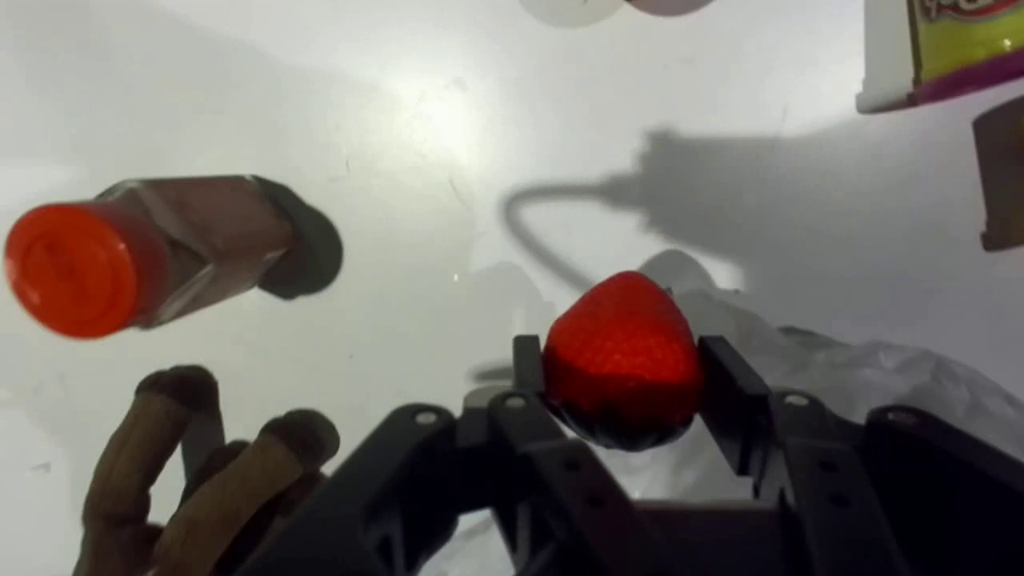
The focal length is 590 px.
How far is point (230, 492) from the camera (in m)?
0.261
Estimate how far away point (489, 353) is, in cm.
28.5
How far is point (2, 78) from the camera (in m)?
0.277
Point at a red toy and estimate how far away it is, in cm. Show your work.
Position in the image: (623, 351)
Endpoints: (569, 308), (684, 433)
Size in the image = √((684 − 569)² + (433 − 308)²) = 170 px
Real size ≈ 4.4 cm
Distance = focal length × real size ÷ size in the image = 590 × 4.4 ÷ 170 = 15.3 cm
